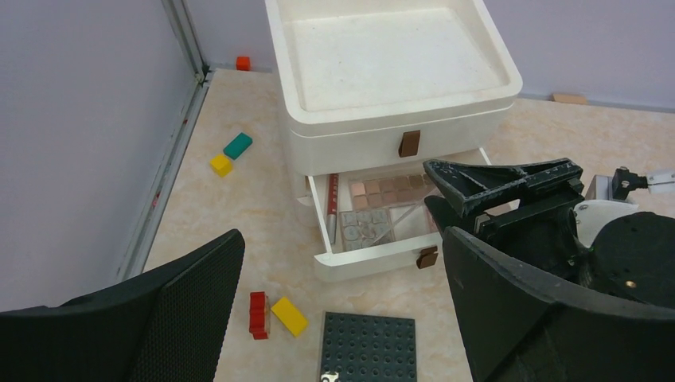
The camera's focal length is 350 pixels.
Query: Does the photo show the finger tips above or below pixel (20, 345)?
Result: Above
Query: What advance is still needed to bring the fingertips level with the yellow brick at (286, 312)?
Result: 93 mm
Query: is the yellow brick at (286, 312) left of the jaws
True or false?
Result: True
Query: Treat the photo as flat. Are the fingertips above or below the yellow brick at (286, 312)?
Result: Above
